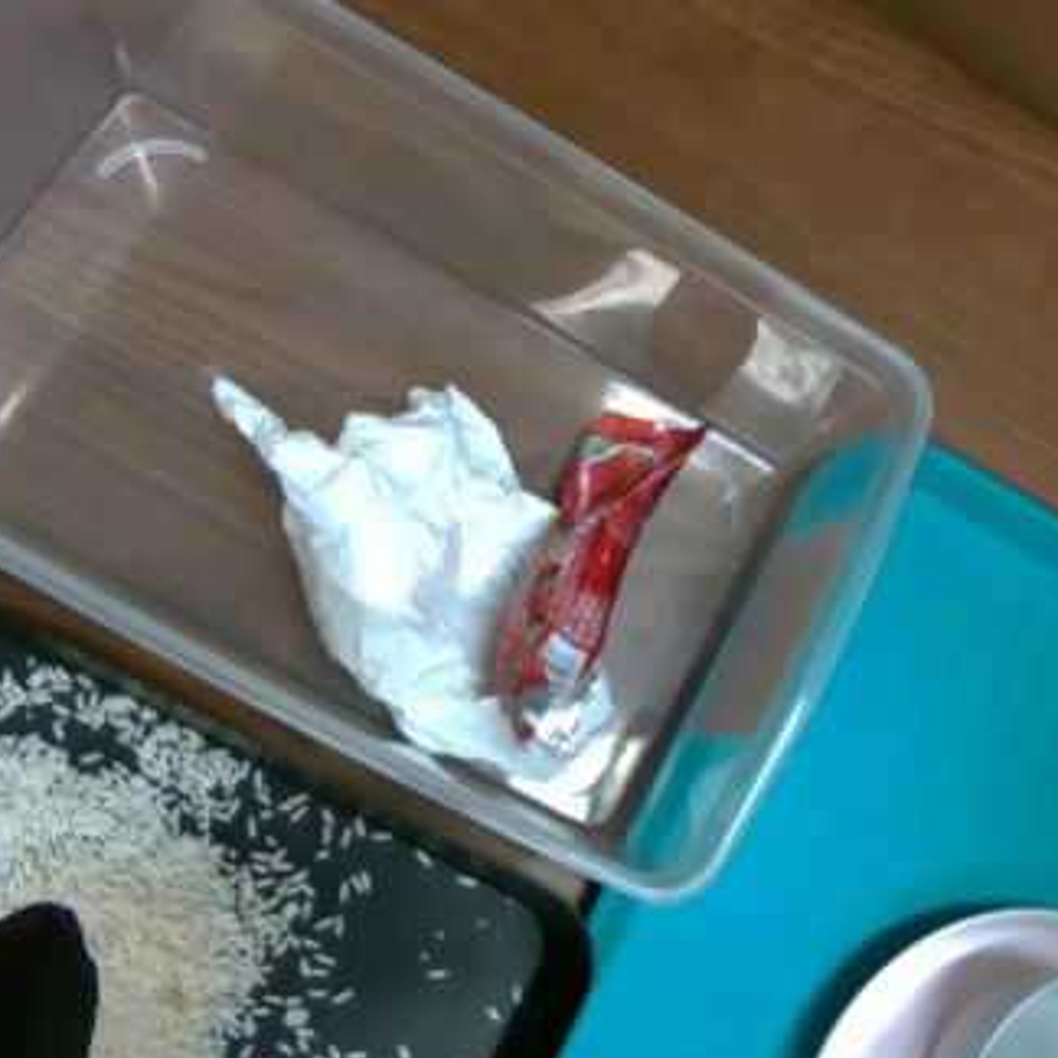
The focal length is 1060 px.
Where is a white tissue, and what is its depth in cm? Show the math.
Location: (416, 524)
Endpoints: (317, 627), (553, 521)
Size in the image = √((553 − 317)² + (627 − 521)²) = 259 px
Actual size ≈ 8.8 cm
Distance = focal length × actual size / size in the image = 1060 × 8.8 / 259 = 36.0 cm
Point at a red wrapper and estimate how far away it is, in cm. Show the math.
Location: (635, 452)
Endpoints: (539, 552), (620, 587)
Size in the image = √((620 − 539)² + (587 − 552)²) = 88 px
Actual size ≈ 3.0 cm
Distance = focal length × actual size / size in the image = 1060 × 3.0 / 88 = 36.1 cm
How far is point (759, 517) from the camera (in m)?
0.413
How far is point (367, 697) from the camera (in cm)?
36.9
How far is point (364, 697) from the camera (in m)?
0.369
